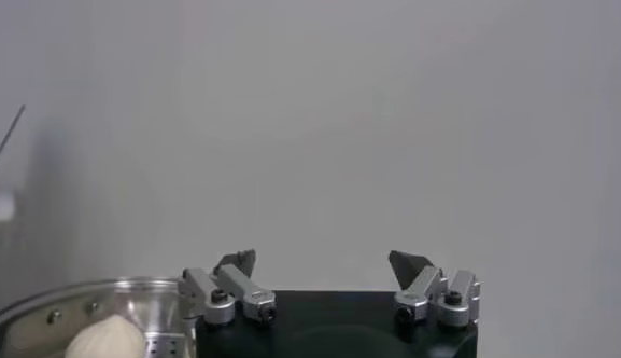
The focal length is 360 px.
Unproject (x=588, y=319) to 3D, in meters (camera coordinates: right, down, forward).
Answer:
(0.342, 0.173, 0.440)

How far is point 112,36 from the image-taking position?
634 millimetres

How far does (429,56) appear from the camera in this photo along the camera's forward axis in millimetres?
495

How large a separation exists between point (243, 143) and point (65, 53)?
0.408 meters

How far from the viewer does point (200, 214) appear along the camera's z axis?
58.0 cm

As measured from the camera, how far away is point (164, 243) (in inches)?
23.44

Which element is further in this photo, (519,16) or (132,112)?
(132,112)

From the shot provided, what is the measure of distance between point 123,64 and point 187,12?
0.150 m

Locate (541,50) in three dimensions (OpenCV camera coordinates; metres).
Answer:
(0.300, -0.167, 0.460)

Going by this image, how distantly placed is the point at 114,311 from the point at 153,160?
0.864 ft

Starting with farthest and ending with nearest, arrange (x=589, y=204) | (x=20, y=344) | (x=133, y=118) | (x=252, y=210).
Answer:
(x=133, y=118), (x=252, y=210), (x=589, y=204), (x=20, y=344)

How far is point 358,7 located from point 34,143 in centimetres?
64.1

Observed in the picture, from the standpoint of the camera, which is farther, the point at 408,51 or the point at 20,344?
the point at 408,51

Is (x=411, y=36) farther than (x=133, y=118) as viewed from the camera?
No

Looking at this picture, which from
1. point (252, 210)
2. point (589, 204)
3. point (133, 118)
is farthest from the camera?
point (133, 118)

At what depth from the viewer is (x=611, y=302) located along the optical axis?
435 millimetres

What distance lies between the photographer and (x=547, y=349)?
45.1 centimetres

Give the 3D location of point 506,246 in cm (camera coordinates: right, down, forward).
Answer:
(25.5, 8.8, 46.6)

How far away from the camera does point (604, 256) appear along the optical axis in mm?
439

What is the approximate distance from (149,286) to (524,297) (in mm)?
482

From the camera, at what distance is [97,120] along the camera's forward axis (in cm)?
63.7

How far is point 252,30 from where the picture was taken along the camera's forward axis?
1.856 feet

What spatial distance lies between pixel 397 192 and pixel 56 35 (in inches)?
27.09
